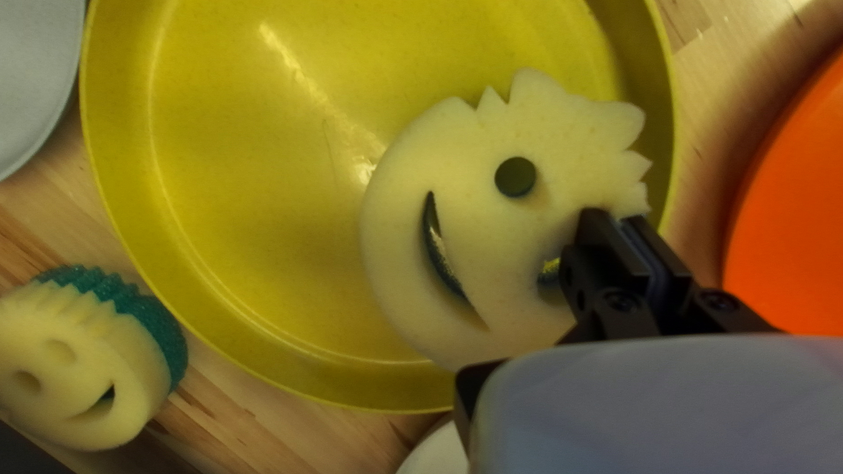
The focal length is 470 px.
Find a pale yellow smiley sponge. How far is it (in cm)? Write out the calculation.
Location: (493, 170)
Endpoints: (410, 343), (573, 94)
Apparent size = √((573 − 410)² + (343 − 94)²) = 298 px
True size ≈ 10.3 cm
Depth = focal length × true size ÷ apparent size = 470 × 10.3 ÷ 298 = 16.2 cm
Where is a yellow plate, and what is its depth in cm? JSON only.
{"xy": [253, 96], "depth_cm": 21.2}
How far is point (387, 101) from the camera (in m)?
0.21
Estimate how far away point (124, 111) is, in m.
0.21
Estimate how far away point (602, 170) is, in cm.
14.9
